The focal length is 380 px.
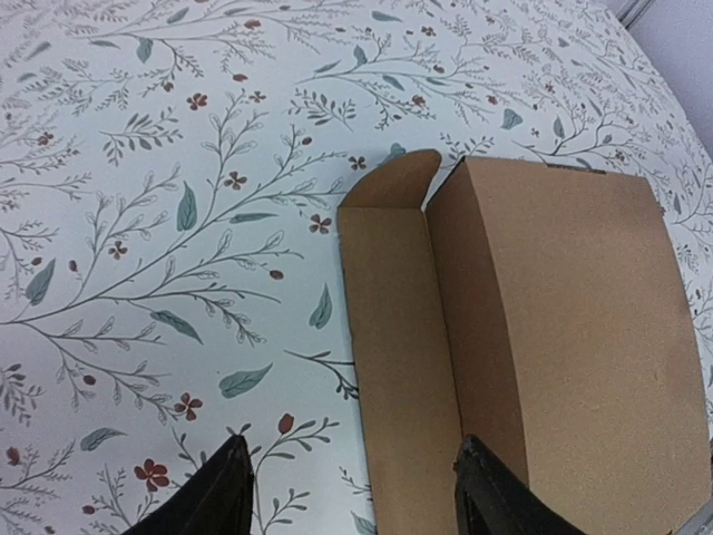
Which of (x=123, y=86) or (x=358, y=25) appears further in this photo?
(x=358, y=25)

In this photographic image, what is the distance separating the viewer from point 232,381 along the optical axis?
0.632ft

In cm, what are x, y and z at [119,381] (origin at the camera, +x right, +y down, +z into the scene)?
(-13.1, 6.7, 17.9)

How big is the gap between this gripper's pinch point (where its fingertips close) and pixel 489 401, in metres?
0.113

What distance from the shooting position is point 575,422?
0.516ft

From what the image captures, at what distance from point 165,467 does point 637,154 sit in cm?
52.2

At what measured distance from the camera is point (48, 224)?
197 mm

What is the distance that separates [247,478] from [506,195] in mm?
180

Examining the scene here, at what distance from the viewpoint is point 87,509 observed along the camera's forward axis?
14.7 centimetres

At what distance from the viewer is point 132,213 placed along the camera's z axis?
8.35 inches

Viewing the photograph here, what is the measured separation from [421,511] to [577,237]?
0.182 meters

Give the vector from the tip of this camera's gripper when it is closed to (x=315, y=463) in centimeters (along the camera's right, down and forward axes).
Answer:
(-2.1, 5.7, 9.4)

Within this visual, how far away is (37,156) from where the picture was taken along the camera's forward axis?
210 mm

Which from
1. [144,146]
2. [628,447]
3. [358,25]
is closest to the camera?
[628,447]

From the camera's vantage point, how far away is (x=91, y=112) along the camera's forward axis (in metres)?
0.230

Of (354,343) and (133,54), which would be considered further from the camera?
(133,54)

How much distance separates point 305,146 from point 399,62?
0.130 meters

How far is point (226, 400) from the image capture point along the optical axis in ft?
0.619

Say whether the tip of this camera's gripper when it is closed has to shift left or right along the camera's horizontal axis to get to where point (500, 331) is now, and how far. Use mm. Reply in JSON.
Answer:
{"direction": "right", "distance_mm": 71}

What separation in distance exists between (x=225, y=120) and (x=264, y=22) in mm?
125

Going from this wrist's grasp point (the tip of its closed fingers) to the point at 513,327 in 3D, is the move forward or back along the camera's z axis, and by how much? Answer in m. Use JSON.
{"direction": "forward", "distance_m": 0.076}

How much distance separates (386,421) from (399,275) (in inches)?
3.42

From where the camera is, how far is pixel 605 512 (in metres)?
0.142

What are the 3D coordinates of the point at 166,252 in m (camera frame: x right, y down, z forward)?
(-0.112, -0.005, 0.209)

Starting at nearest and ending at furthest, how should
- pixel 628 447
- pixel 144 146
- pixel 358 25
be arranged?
pixel 628 447 < pixel 144 146 < pixel 358 25

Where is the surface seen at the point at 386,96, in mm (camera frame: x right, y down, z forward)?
(26, -132, 284)

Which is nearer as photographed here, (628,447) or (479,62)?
(628,447)
